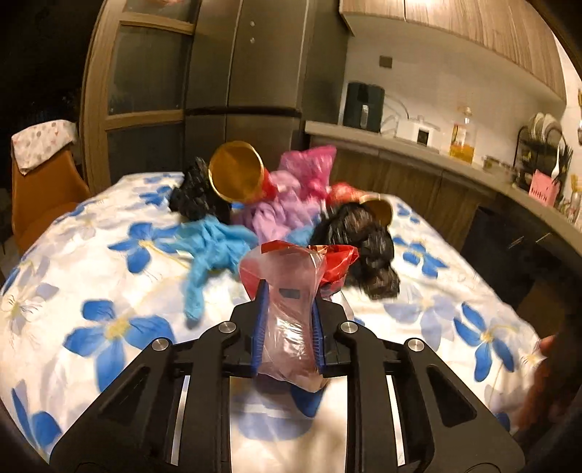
farther from camera: point (462, 256) than point (341, 293)?
A. Yes
B. No
A
farther from camera: point (377, 238) than point (198, 73)?
A. Yes
B. No
B
farther from camera: point (292, 259) than the table near (109, 277)?
A. Yes
B. No
B
farther from camera: point (180, 181) than point (443, 311)?
A. No
B. Yes
B
Distance, point (180, 181) to the table near (109, 277)?
A. 32.7 cm
B. 59.9 cm
C. 17.8 cm
D. 9.7 cm
A
